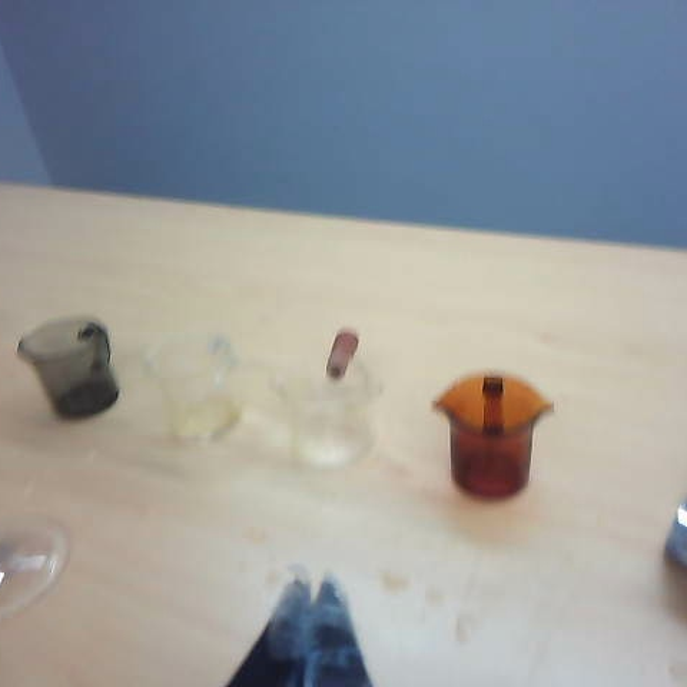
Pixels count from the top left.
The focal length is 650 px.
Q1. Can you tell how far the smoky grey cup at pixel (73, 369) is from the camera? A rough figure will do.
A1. 48 centimeters.

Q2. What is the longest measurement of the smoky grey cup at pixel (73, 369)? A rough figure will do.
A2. 8 centimeters.

